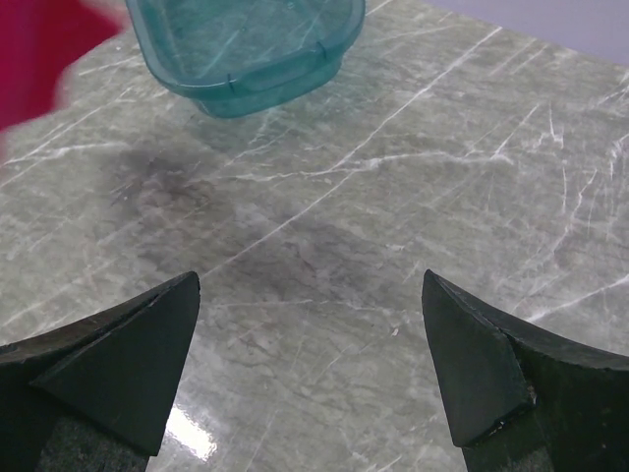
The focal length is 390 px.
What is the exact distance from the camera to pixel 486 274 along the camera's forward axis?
36.9 cm

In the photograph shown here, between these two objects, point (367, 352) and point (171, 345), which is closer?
point (171, 345)

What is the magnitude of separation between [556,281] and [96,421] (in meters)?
0.39

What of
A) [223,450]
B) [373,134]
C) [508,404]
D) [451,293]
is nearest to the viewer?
[508,404]

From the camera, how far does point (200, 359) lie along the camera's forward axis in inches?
14.03

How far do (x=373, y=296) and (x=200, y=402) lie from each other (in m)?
0.18

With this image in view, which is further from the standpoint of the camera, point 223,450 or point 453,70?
point 453,70

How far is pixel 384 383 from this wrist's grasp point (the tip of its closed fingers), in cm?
22.6

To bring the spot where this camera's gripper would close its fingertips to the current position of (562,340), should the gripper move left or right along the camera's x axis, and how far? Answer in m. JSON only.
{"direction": "right", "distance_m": 0.058}

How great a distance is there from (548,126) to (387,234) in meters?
0.23

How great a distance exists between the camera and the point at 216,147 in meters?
0.46

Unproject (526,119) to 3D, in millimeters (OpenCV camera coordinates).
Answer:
(235, -132, 441)

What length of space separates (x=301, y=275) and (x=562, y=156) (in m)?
0.31

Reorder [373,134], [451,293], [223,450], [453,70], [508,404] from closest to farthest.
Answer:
[508,404]
[451,293]
[223,450]
[373,134]
[453,70]

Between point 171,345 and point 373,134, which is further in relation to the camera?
point 373,134

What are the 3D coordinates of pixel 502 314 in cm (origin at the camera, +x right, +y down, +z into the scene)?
(4.7, 2.1, 10.1)

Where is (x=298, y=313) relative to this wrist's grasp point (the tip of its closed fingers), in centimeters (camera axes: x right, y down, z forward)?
(-1.7, 5.7, 21.8)

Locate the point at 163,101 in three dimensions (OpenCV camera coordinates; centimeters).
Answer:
(-20.4, -17.0, 49.4)

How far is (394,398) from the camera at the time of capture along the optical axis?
330 mm

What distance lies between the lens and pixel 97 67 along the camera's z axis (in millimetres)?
531

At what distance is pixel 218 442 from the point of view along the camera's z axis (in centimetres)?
32.6

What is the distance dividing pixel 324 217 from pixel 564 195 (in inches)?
9.84

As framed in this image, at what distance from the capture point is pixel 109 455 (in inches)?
3.48

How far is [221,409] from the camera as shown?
337mm

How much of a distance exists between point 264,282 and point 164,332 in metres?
0.27

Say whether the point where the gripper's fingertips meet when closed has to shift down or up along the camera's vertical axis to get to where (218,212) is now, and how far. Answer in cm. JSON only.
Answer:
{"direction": "up", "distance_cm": 4.1}

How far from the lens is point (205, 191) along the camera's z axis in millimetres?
432
